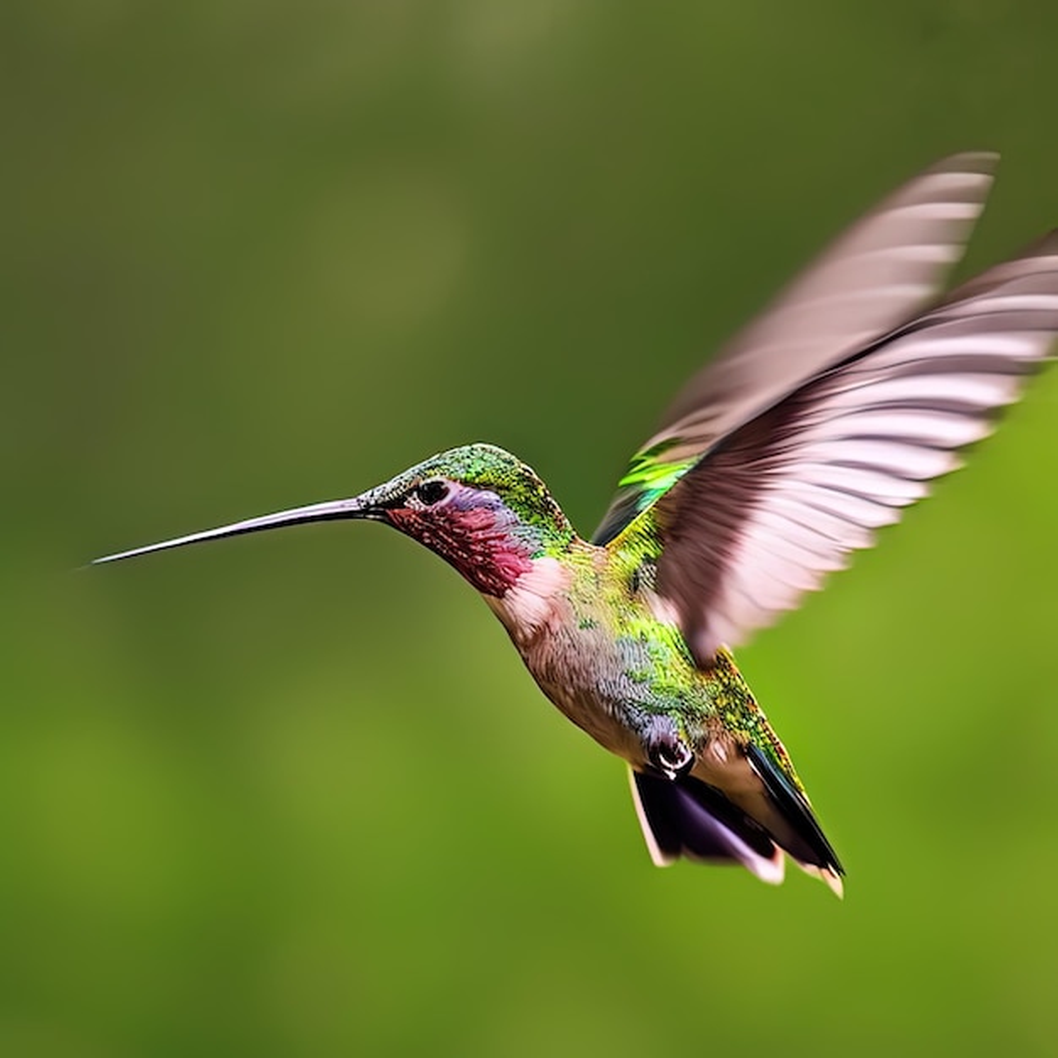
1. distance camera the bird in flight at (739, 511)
I'd say 25 cm.
